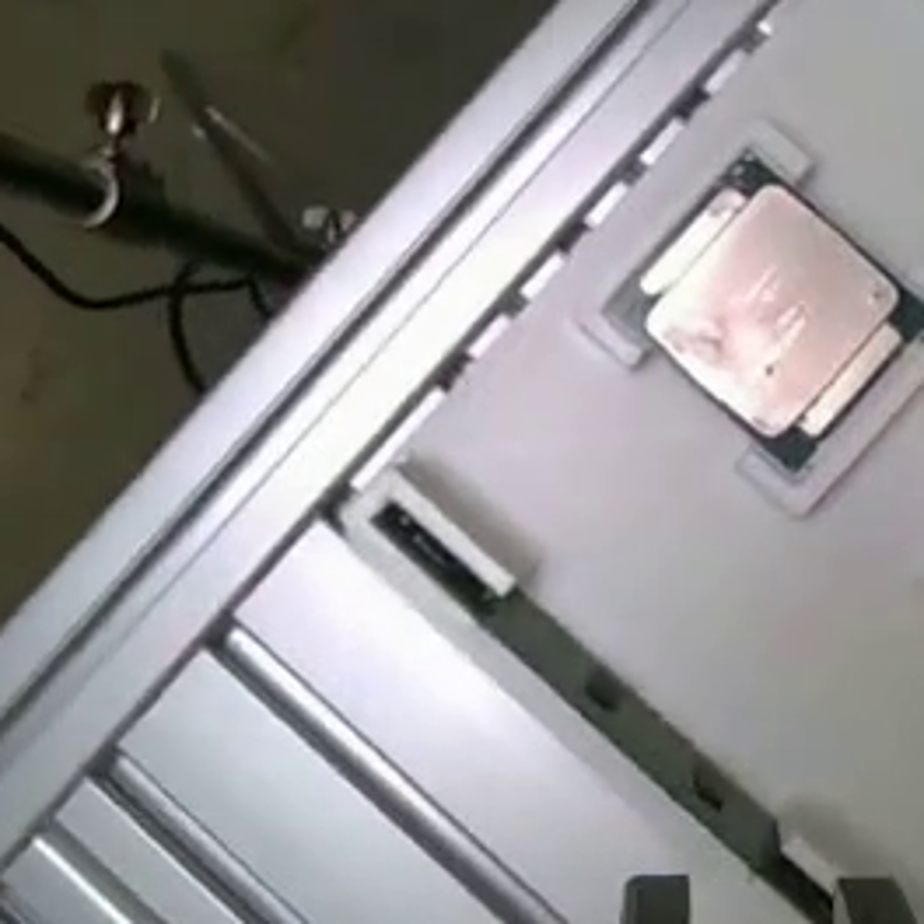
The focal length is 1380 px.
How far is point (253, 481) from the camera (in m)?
0.313
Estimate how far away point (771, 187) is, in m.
0.286
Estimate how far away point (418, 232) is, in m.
0.311
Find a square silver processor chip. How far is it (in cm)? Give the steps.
Pixel: (771, 306)
Opposite edges: (684, 233), (857, 387)
Size in pixels = sqrt((857 - 684)^2 + (387 - 233)^2) = 232 px
Physical size: about 4.8 cm
Depth = focal length * physical size / size in pixels = 1380 * 4.8 / 232 = 28.6 cm
